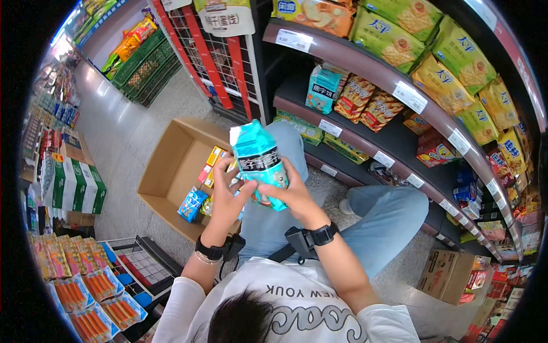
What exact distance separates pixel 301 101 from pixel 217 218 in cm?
45.7

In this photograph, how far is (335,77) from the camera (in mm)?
427

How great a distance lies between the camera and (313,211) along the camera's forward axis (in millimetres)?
319

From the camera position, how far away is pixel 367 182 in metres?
0.80

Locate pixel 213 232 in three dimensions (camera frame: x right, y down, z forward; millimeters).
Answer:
(-138, 115, 299)

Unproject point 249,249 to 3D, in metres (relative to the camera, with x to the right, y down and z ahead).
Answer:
(-0.103, 0.217, 0.452)

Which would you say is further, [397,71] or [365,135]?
[365,135]

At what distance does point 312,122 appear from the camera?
588mm

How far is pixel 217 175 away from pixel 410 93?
1.373ft

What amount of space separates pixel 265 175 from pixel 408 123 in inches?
24.14

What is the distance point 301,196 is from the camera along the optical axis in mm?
321

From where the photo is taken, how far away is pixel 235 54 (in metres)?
0.38

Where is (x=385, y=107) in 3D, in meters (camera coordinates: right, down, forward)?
(0.298, -0.195, 0.447)

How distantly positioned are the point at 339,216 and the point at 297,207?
0.69m

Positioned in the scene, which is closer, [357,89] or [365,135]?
[357,89]

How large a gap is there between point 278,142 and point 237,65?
0.25 metres

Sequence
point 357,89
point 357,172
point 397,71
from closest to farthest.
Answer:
point 397,71, point 357,89, point 357,172

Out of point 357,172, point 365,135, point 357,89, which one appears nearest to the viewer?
point 357,89

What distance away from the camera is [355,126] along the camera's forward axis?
57.0 centimetres

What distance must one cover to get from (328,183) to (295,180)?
24.99 inches

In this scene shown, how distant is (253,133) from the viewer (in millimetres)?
274

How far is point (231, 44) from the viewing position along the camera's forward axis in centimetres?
34.3

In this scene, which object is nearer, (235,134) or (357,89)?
(235,134)
